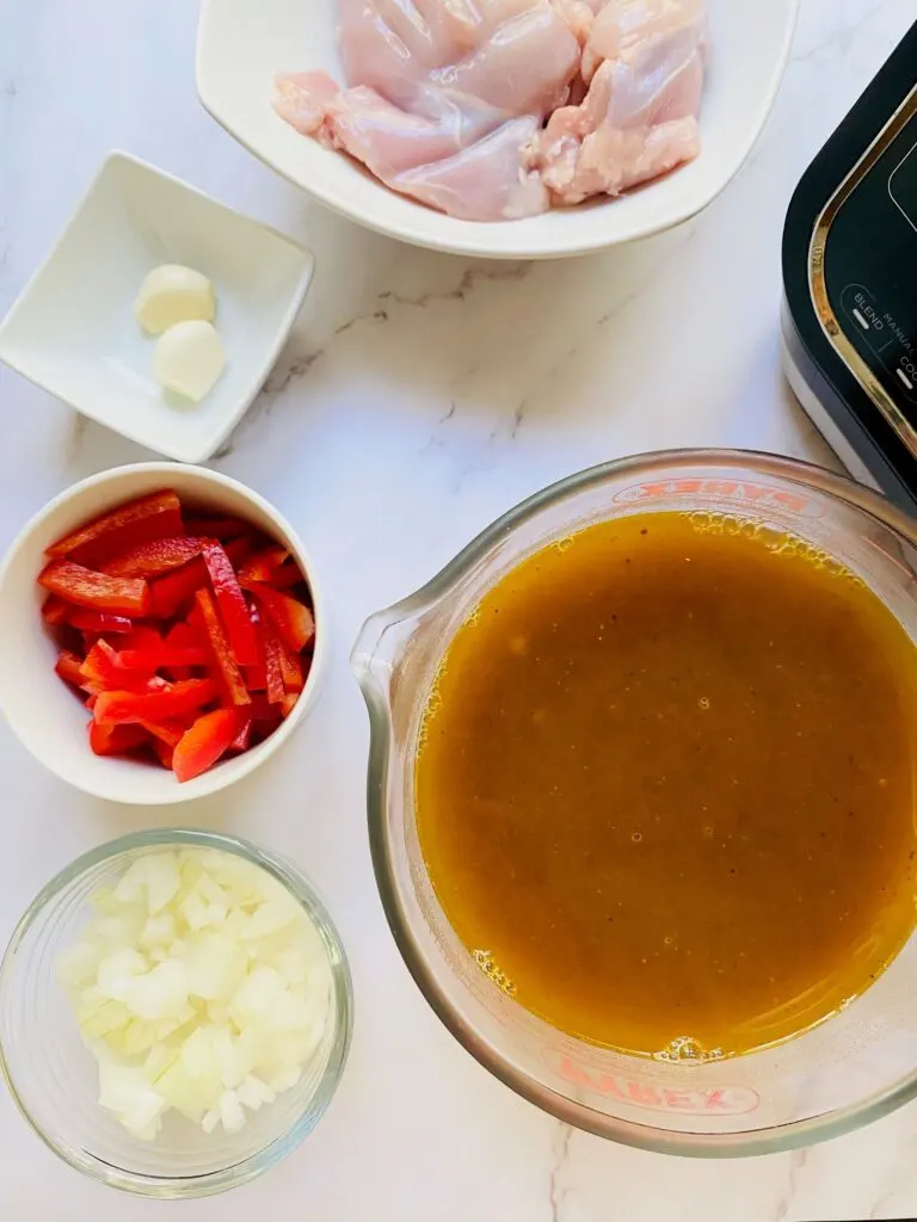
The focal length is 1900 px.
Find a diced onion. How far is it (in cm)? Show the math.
Pixel: (197, 989)
Edge pixels: (188, 1117), (207, 851)
Size in pixels = sqrt((207 - 188)^2 + (1117 - 851)^2) = 267 px
Physical size ≈ 8.1 cm
Depth = focal length * physical size / size in pixels = 1900 * 8.1 / 267 = 57.6 cm
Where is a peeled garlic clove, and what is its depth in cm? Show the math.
Pixel: (173, 298)
Edge pixels: (134, 309), (211, 288)
Size in pixels = sqrt((211 - 134)^2 + (309 - 288)^2) = 80 px
Physical size ≈ 2.5 cm
Depth = focal length * physical size / size in pixels = 1900 * 2.5 / 80 = 59.4 cm
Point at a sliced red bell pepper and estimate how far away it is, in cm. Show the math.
Pixel: (122, 529)
Edge pixels: (49, 555), (180, 506)
Size in pixels = sqrt((180 - 49)^2 + (555 - 506)^2) = 140 px
Physical size ≈ 4.3 cm
Depth = focal length * physical size / size in pixels = 1900 * 4.3 / 140 = 58.4 cm
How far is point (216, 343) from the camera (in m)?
0.590
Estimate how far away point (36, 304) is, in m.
0.584
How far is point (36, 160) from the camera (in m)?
0.616
